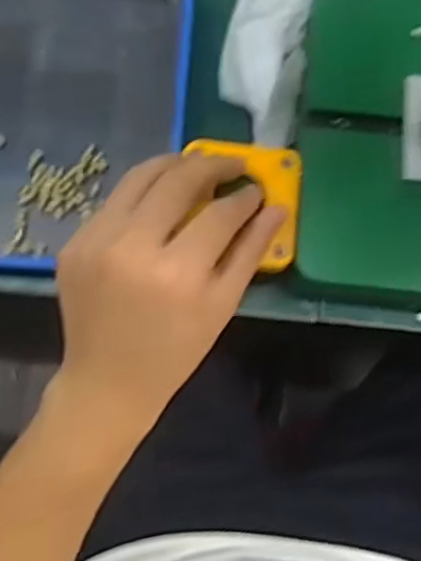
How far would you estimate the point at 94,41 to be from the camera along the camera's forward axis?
1.412ft

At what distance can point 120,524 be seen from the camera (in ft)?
1.896

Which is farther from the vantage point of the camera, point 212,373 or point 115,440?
point 212,373

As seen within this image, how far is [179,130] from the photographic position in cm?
39.1

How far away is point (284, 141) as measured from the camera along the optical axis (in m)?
0.404

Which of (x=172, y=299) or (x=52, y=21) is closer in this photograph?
(x=172, y=299)

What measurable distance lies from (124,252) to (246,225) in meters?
0.070

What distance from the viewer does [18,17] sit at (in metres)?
0.430

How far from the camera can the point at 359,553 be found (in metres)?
0.511

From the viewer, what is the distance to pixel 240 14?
1.433 feet

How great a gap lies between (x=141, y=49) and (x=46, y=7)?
0.072 metres

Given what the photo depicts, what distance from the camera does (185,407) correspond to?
1.964ft

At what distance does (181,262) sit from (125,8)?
0.224m

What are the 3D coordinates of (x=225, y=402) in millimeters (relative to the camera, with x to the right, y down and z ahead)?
(14, 110, 605)

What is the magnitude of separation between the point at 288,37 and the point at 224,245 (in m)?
0.163

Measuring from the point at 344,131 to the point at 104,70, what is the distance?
0.167 metres

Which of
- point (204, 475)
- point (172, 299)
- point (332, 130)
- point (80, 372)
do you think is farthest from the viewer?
point (204, 475)

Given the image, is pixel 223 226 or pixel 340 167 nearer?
pixel 223 226

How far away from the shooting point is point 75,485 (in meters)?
0.362

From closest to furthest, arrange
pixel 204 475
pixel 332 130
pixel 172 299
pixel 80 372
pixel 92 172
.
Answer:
1. pixel 172 299
2. pixel 80 372
3. pixel 332 130
4. pixel 92 172
5. pixel 204 475

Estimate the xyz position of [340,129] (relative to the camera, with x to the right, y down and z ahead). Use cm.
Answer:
(7.6, -8.9, 37.6)

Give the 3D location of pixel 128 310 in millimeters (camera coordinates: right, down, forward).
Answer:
(-38, 13, 305)

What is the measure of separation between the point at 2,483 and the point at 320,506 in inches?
12.80
